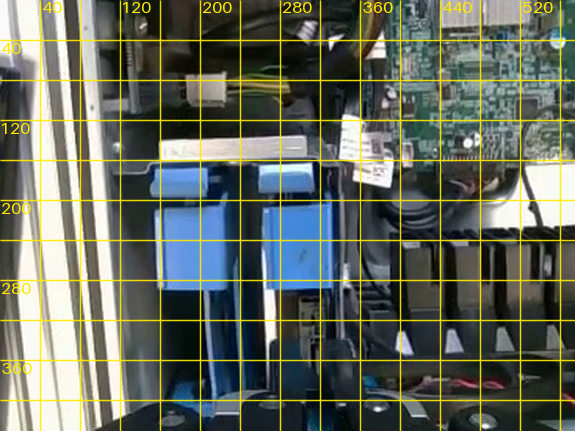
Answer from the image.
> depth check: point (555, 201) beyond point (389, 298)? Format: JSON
{"estimate": true}
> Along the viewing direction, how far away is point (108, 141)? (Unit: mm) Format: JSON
{"estimate_mm": 177}
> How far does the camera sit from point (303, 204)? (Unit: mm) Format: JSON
{"estimate_mm": 191}
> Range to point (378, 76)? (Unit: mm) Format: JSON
{"estimate_mm": 265}
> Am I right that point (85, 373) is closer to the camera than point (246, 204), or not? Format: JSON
{"estimate": false}
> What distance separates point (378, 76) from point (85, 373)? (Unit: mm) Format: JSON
{"estimate_mm": 254}
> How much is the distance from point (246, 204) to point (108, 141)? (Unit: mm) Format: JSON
{"estimate_mm": 60}
